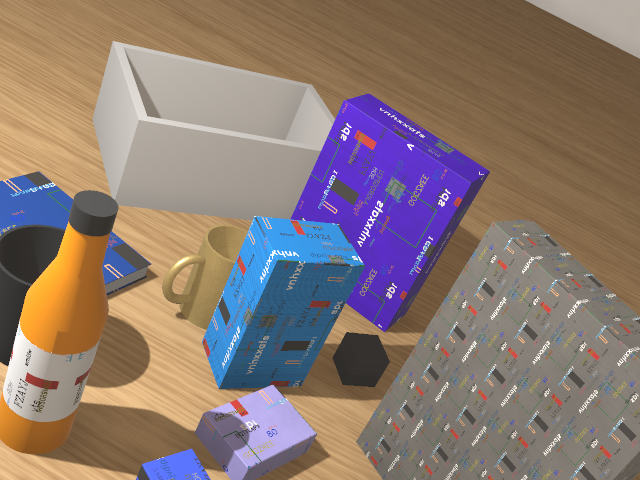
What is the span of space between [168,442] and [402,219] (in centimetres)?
36.3

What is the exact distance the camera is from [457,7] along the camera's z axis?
8.332 feet

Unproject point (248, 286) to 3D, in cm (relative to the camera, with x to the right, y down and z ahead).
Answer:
(-6.6, 4.3, 71.4)

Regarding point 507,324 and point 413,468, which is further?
point 413,468

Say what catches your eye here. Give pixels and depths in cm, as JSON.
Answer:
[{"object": "cube", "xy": [360, 359], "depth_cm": 81.2}, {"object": "box", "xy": [389, 201], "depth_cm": 88.0}]

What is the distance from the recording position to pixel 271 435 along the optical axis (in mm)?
694

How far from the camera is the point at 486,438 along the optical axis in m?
0.644

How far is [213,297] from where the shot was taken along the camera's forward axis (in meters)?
0.793

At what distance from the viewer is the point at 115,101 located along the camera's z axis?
0.969 metres

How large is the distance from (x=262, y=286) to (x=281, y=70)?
2.893 ft

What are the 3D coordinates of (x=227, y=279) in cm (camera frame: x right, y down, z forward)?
(-9.4, 4.0, 78.0)

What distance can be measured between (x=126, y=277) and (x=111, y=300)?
0.102ft

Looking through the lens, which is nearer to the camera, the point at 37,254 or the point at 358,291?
the point at 37,254

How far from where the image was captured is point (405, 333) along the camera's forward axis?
3.122ft

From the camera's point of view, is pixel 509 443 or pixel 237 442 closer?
pixel 509 443

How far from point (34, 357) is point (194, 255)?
9.31 inches

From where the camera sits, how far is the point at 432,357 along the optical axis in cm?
68.5

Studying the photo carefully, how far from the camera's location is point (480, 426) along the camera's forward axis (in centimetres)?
64.8
